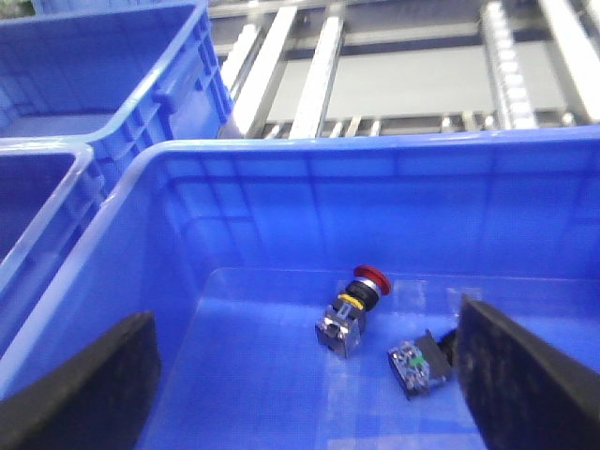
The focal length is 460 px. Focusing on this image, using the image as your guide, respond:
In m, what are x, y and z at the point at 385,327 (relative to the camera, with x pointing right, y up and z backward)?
(0.081, -0.103, -0.421)

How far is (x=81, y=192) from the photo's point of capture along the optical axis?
385 mm

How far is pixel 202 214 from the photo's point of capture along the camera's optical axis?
0.440m

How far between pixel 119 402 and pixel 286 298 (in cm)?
36.8

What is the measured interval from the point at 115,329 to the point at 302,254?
0.361 m

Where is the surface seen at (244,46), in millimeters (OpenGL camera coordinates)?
(-102, 324, -896)

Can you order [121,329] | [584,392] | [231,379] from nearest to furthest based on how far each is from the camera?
1. [584,392]
2. [121,329]
3. [231,379]

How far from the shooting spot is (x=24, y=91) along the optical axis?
2.607 ft

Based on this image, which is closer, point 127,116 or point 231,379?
point 231,379

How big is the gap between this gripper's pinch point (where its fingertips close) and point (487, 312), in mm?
43

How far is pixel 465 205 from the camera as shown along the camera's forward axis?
0.378 metres

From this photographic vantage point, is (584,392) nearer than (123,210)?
Yes

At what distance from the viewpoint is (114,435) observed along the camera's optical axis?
93 mm

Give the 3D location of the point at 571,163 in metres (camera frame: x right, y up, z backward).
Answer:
(0.197, 0.036, -0.334)

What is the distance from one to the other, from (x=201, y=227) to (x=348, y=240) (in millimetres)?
144

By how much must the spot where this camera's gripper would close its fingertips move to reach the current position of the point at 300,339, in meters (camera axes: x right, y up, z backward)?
(0.000, -0.084, -0.309)

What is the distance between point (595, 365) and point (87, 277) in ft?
1.273

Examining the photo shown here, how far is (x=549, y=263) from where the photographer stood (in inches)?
16.17

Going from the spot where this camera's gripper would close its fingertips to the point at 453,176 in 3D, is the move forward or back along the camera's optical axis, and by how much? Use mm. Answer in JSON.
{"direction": "forward", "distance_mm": 242}

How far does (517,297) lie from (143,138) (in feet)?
1.290

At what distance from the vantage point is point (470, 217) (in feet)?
1.264

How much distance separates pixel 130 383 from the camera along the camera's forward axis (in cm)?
9.9

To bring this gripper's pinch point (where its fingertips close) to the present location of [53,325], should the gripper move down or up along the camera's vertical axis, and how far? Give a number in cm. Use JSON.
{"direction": "down", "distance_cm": 3.6}

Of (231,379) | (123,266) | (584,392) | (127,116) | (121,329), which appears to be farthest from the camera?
(127,116)

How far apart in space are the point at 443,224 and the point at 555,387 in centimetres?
33.2

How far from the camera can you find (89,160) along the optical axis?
1.295 feet

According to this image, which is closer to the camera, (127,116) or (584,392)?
(584,392)
